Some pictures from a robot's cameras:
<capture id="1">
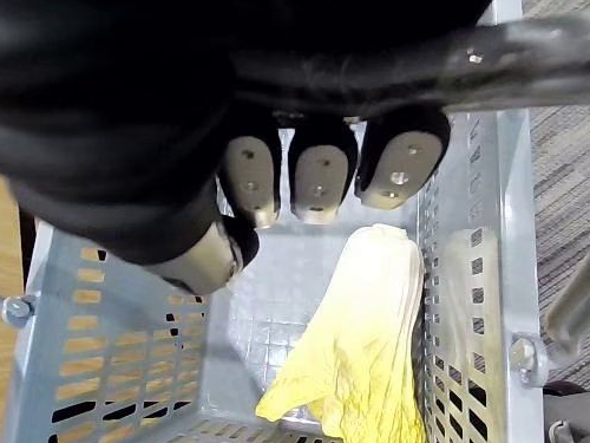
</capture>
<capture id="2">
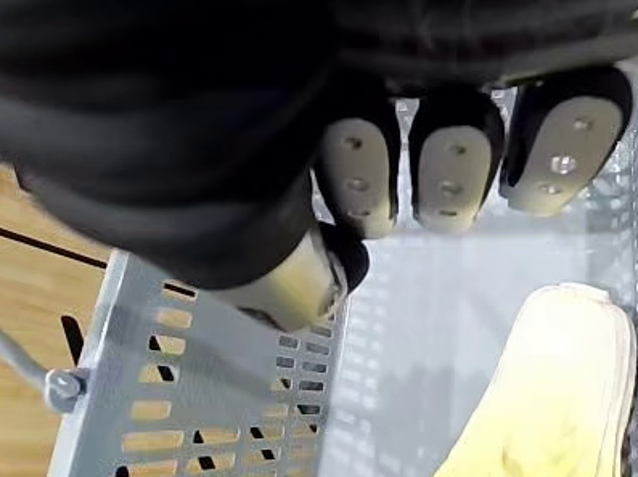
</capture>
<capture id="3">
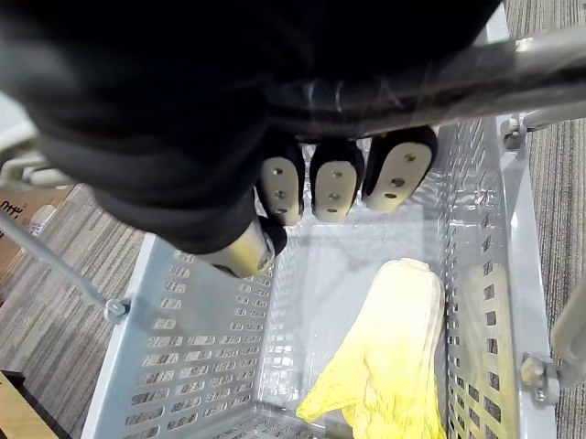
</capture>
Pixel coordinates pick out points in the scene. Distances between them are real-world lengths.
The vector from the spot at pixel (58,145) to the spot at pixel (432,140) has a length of 0.08 m.
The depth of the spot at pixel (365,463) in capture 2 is 0.33 m.
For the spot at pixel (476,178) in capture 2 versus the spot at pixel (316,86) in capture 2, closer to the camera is the spot at pixel (316,86) in capture 2.
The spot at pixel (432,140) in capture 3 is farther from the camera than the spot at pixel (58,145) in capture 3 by 0.02 m.
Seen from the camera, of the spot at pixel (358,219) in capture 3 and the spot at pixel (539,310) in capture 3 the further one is the spot at pixel (358,219) in capture 3.
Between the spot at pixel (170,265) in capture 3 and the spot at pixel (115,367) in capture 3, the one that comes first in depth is the spot at pixel (115,367) in capture 3.
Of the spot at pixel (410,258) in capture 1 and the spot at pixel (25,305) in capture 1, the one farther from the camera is the spot at pixel (410,258) in capture 1.
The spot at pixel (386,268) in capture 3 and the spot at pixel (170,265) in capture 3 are 0.22 m apart.
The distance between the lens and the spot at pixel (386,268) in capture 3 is 0.30 m.
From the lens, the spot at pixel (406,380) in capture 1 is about 0.27 m away.
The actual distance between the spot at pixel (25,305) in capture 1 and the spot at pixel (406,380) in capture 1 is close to 0.26 m.
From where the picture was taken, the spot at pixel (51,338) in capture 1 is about 0.20 m away.
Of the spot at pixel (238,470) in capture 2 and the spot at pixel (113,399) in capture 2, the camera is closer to the spot at pixel (113,399) in capture 2.
